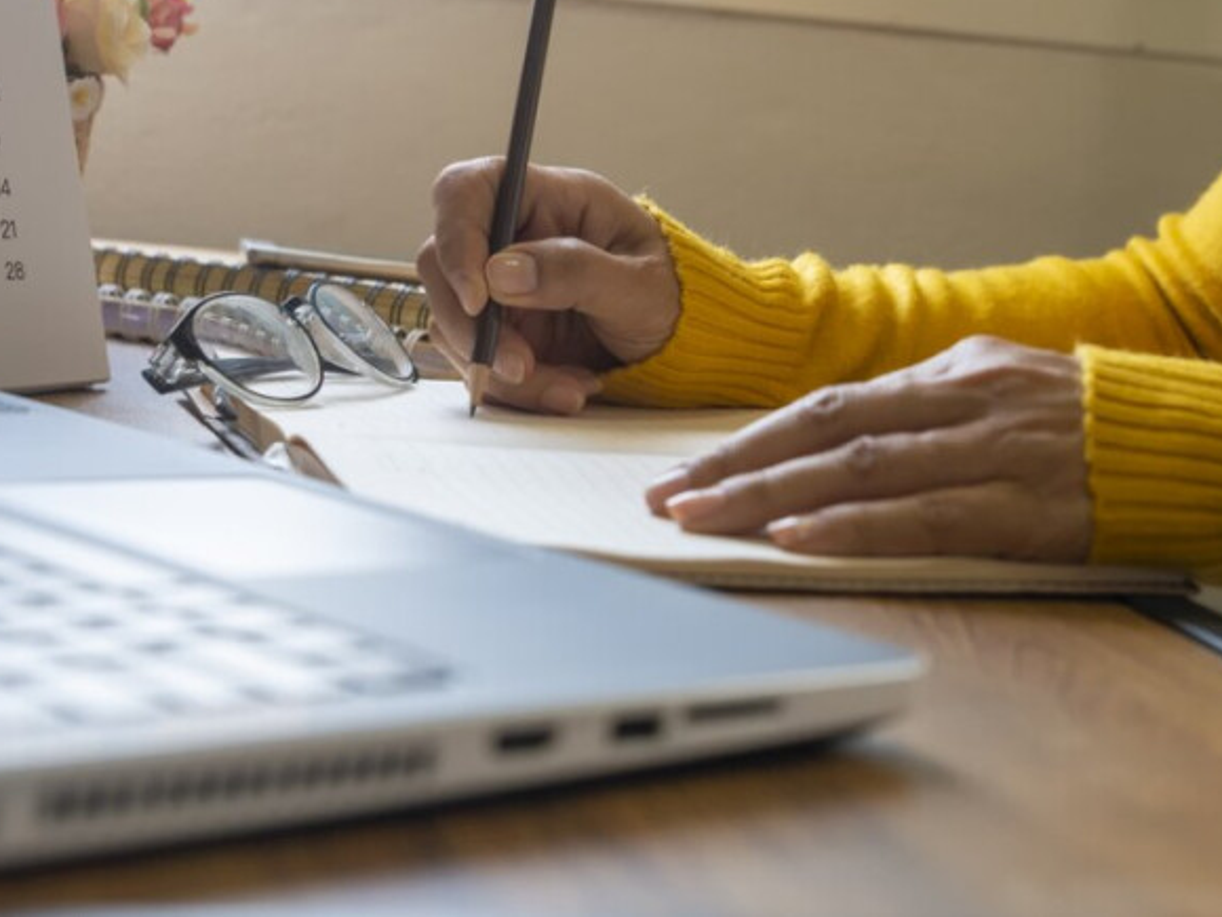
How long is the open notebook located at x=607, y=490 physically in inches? 12.6 in
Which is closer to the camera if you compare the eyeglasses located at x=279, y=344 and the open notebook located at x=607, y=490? the open notebook
